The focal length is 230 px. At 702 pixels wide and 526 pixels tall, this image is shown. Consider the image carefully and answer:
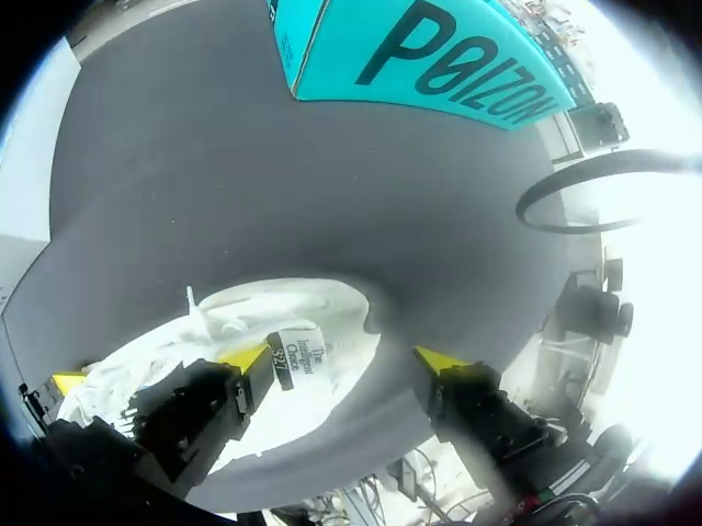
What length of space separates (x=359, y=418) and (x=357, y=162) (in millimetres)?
238

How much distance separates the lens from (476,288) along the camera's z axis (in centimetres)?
24.0

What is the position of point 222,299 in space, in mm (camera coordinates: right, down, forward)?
(-82, 24, 140)

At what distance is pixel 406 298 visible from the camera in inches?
8.04

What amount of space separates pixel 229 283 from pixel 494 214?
0.310 m

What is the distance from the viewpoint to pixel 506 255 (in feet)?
0.869

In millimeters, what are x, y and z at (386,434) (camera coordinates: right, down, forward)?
(47, 187, 201)

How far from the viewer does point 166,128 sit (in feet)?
0.419

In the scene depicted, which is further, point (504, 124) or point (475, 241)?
point (504, 124)

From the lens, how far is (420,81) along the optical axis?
0.159m

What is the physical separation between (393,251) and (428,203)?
6.6 cm

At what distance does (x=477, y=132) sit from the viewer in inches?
9.92

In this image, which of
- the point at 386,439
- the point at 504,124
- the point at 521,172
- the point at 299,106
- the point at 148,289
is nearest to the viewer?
the point at 148,289

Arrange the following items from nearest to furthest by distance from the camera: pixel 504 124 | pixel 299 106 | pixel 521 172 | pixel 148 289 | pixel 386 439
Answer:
1. pixel 148 289
2. pixel 299 106
3. pixel 386 439
4. pixel 504 124
5. pixel 521 172

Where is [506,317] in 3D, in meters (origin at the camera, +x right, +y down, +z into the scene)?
(0.234, 0.076, 0.268)

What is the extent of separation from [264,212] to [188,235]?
0.203 feet

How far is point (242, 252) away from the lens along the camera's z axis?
0.515 feet

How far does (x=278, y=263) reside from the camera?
166 millimetres

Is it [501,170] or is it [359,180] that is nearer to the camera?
[359,180]

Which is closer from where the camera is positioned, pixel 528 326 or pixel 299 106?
pixel 299 106

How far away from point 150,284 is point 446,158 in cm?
31.1

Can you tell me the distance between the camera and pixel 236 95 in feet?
0.486
